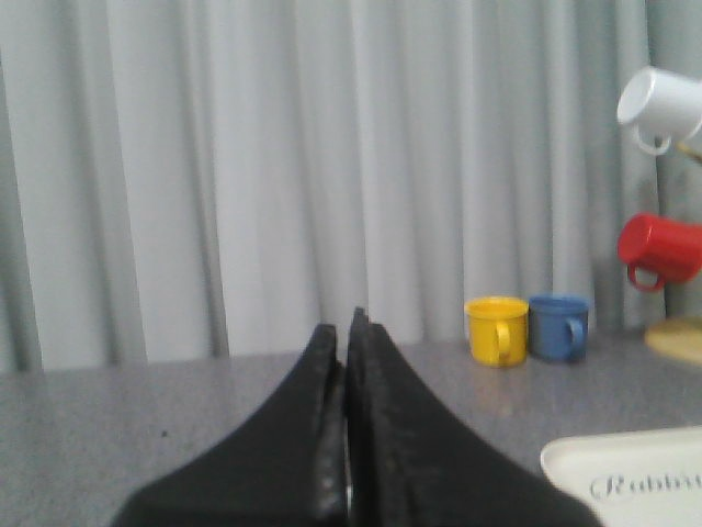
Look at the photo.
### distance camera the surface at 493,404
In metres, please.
0.567

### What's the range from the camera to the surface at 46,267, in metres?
0.747

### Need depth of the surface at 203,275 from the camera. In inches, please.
29.9

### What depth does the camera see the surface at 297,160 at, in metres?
0.734

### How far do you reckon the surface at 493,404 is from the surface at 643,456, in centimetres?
15.2

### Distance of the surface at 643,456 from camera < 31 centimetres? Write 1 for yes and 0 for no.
0

